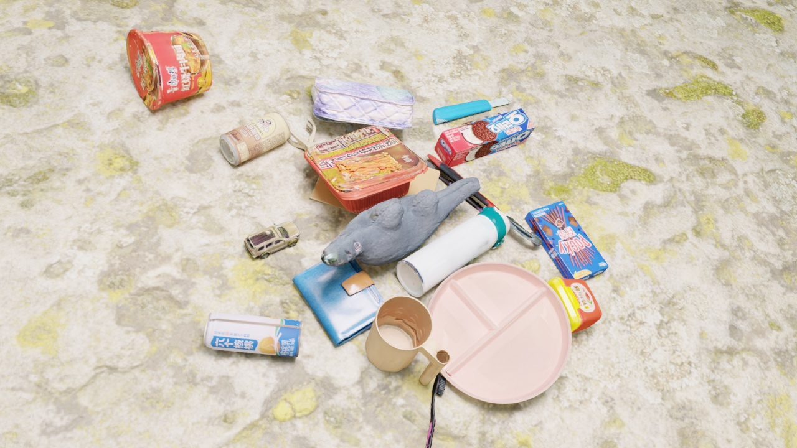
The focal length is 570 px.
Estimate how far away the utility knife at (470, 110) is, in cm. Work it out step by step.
Edge pixels: (432, 118), (506, 98)
Physical size parallel to the image plane ≈ 16.3 cm
Size in the image = √((506 - 432)² + (118 - 98)²) = 77 px
Distance = focal length × physical size / size in the image = 570 × 16.3 / 77 = 120.7 cm
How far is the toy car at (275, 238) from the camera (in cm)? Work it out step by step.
Edge pixels: (247, 251), (298, 229)
Physical size parallel to the image plane ≈ 9.0 cm
Size in the image = √((298 - 247)² + (251 - 229)²) = 56 px
Distance = focal length × physical size / size in the image = 570 × 9.0 / 56 = 91.6 cm
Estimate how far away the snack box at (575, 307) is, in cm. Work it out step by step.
Edge pixels: (557, 276), (583, 329)
Physical size parallel to the image plane ≈ 9.9 cm
Size in the image = √((583 - 557)² + (329 - 276)²) = 59 px
Distance = focal length × physical size / size in the image = 570 × 9.9 / 59 = 95.6 cm
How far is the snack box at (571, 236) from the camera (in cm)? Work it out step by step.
Edge pixels: (542, 206), (591, 277)
Physical size parallel to the image plane ≈ 16.0 cm
Size in the image = √((591 - 542)² + (277 - 206)²) = 86 px
Distance = focal length × physical size / size in the image = 570 × 16.0 / 86 = 106.0 cm
